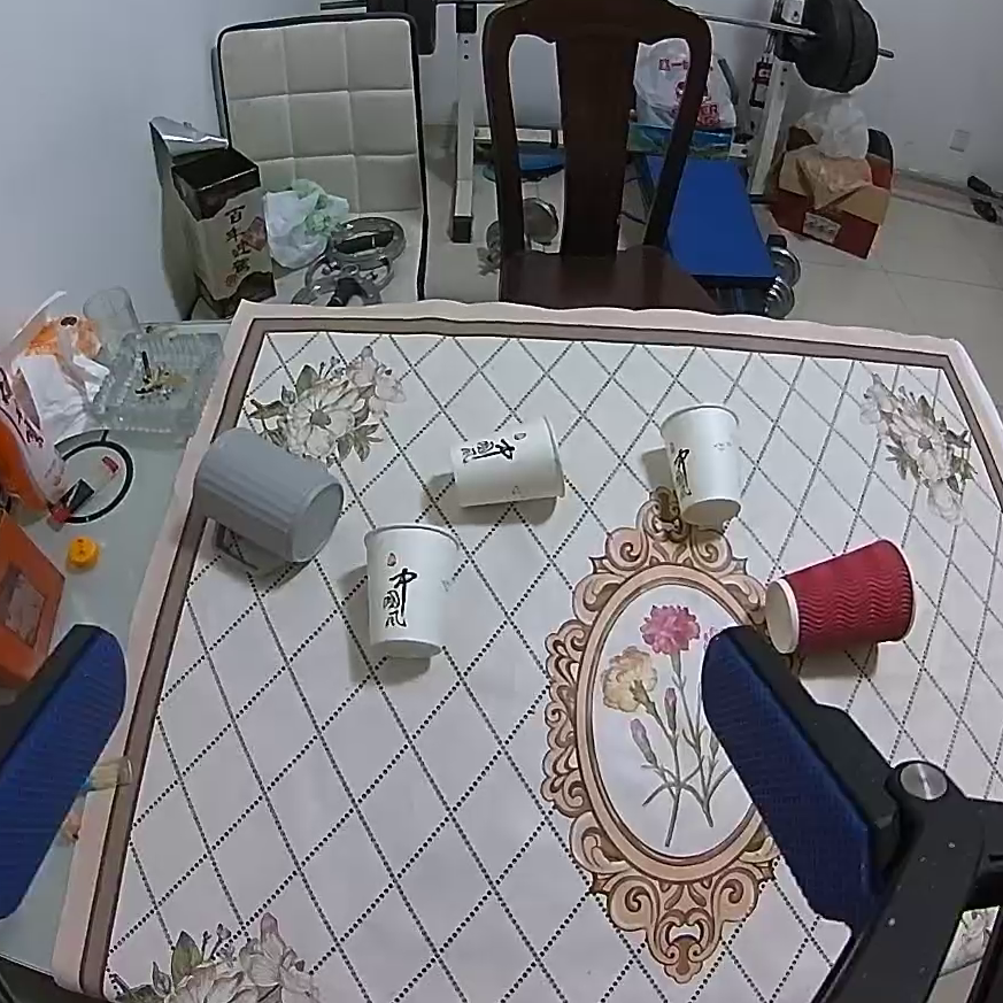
Query: Please work out how wide the grey ribbed mug is.
Result: 81 millimeters
Query: Please give distance of the red ribbed paper cup seen at (x=843, y=596) from the grey ribbed mug seen at (x=269, y=496).
Result: 458 millimeters
Query: Compare the depth of the patterned tablecloth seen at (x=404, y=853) and the dark wooden chair; which is closer to the camera?
Result: the patterned tablecloth
Query: Whats the length of the grey ribbed mug
Result: 122 millimeters
